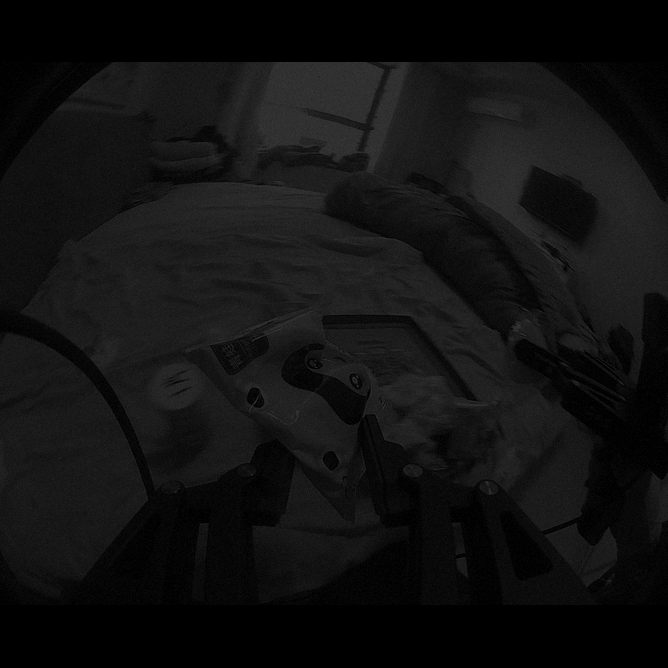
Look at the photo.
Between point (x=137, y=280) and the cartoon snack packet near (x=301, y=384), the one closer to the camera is the cartoon snack packet near (x=301, y=384).
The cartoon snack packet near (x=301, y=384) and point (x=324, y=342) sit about 1 inch from each other.
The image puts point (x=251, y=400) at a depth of 4 inches.
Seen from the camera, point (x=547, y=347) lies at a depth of 7 inches.
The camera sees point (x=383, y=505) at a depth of 3 inches.
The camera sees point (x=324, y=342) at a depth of 5 inches.
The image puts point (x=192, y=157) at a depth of 47 inches.
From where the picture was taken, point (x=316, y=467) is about 4 inches away.
